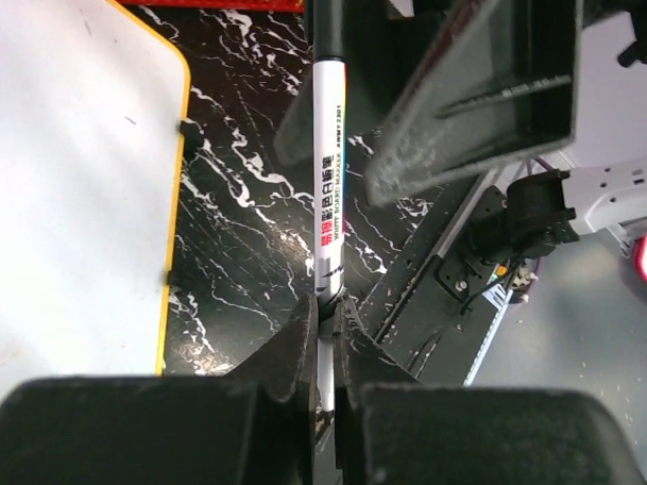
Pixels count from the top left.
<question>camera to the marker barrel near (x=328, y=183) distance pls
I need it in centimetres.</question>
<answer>13.6 centimetres or so.</answer>
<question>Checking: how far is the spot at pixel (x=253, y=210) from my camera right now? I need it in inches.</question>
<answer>It's roughly 17.9 inches from the lens.</answer>
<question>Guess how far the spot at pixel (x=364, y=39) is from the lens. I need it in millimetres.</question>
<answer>Estimated at 211 millimetres.</answer>
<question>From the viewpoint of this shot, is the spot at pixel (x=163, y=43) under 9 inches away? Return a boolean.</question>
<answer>False</answer>
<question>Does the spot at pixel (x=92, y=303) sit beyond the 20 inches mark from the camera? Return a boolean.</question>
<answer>False</answer>
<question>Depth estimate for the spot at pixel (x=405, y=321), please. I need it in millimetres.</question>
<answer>It's roughly 493 millimetres from the lens.</answer>
